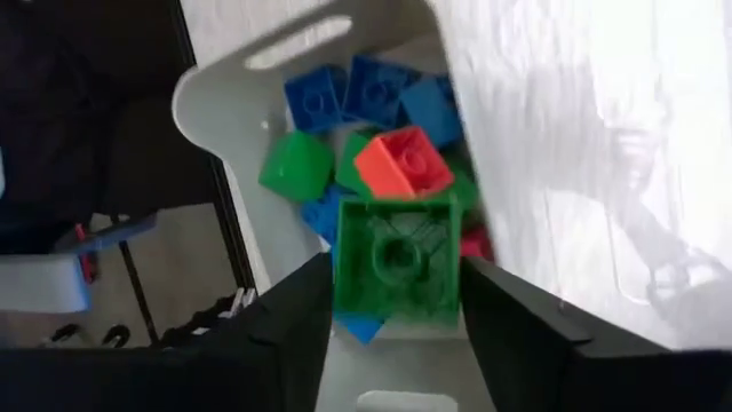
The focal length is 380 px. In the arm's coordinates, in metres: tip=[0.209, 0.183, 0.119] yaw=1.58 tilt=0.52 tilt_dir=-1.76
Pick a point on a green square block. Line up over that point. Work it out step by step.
Green square block: at (295, 172)
Going straight down, the gripper lands at: (400, 271)
Offset right in the image ≈ -0.099 m
Offset up in the image ≈ 0.010 m
Image right, in the arm's axes = (cos(yaw), sin(yaw)) = (cos(1.58), sin(1.58)) = (-0.009, 1.000)
Image up, in the arm's axes = (-sin(yaw), cos(yaw)) = (-1.000, -0.009)
Move = offset right * image right + offset up * image up = -0.099 * (-0.009, 1.000) + 0.010 * (-1.000, -0.009) = (-0.009, -0.099) m
Goal = tip + move = (0.209, 0.183) + (-0.009, -0.099) = (0.200, 0.084) m
Length of the move = sqrt((-0.009)^2 + (-0.099)^2) = 0.099 m
Already lined up (within 0.02 m)? 0.099 >= 0.02, so no
